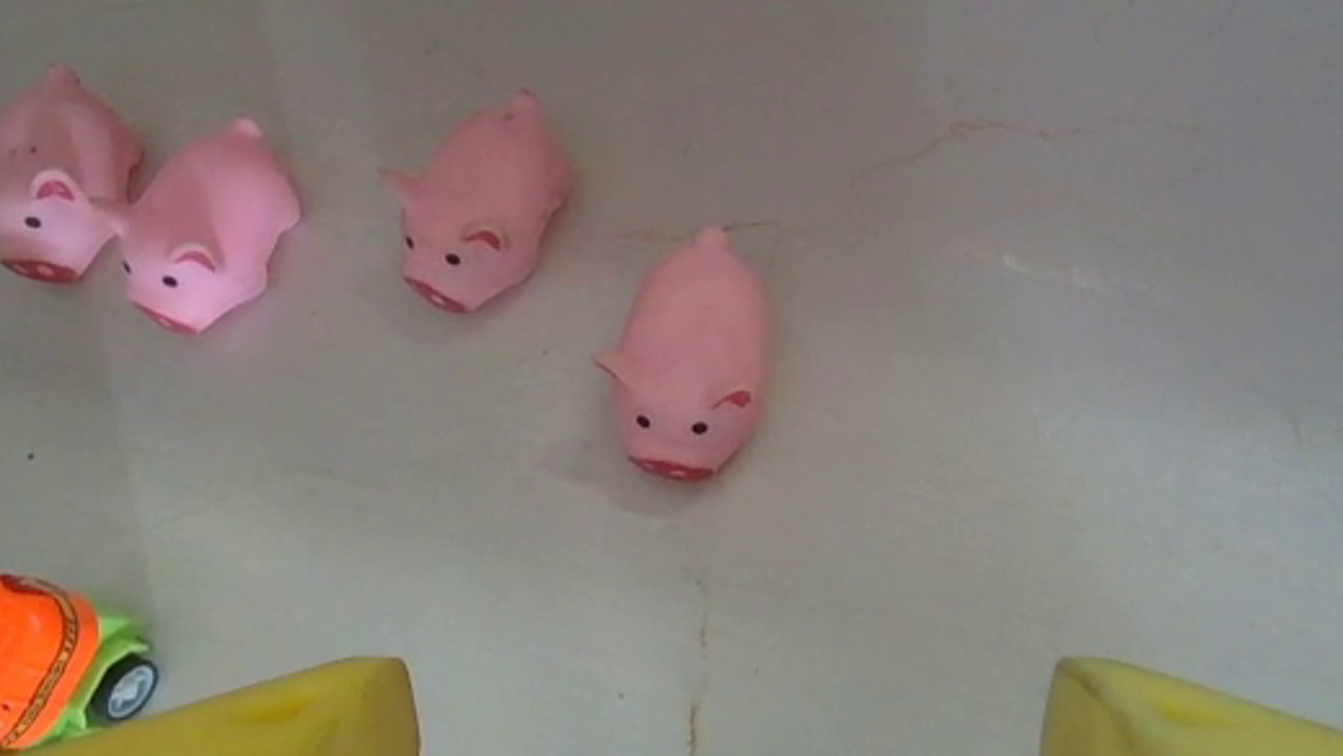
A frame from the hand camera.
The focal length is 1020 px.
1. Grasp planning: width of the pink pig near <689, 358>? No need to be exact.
~0.03 metres
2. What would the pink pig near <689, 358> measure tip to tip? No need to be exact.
~0.04 metres
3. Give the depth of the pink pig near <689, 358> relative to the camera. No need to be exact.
~0.20 metres
